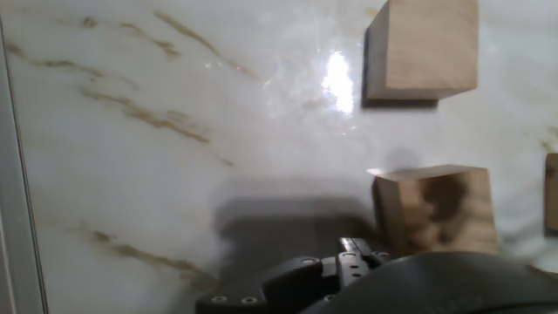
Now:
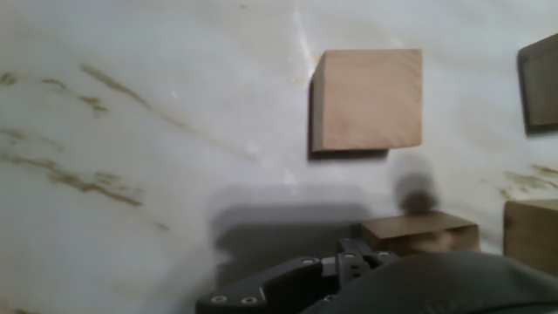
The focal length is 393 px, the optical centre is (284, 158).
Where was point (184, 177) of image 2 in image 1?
[246, 118]
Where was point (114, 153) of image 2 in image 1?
[183, 94]
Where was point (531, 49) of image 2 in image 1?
out of view
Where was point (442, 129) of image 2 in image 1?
[491, 82]
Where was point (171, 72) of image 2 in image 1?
[237, 20]
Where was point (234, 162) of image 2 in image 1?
[292, 106]
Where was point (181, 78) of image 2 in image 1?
[246, 25]
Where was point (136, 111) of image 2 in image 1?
[204, 55]
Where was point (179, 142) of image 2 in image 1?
[242, 86]
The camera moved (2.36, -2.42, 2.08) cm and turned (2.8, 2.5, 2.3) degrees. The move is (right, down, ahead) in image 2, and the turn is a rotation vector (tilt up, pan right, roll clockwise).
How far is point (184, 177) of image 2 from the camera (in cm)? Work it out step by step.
In image 1: (246, 118)
Lens distortion: small
Corrected for the turn = (246, 118) rotated by (-2.8, -2.5, -2.3) degrees = (228, 139)
Disparity in x = 228 - 184 = 44 px
Pixels from centre = 228 - 284 = -56 px
Depth = (focal length × move right - pixels from centre × move ahead) / disparity = (393 × 2.36 - (-56) × 2.08) / 44 = (927.48 - (-116.48)) / 44 = 1043.96 / 44 = 23.7 cm
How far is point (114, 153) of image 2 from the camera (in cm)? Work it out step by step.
In image 1: (183, 94)
Lens distortion: small
Corrected for the turn = (183, 94) rotated by (-2.8, -2.5, -2.3) degrees = (163, 117)
Disparity in x = 163 - 114 = 49 px
Pixels from centre = 163 - 284 = -121 px
Depth = (focal length × move right - pixels from centre × move ahead) / disparity = (393 × 2.36 - (-121) × 2.08) / 49 = (927.48 - (-251.68)) / 49 = 1179.16 / 49 = 24.1 cm
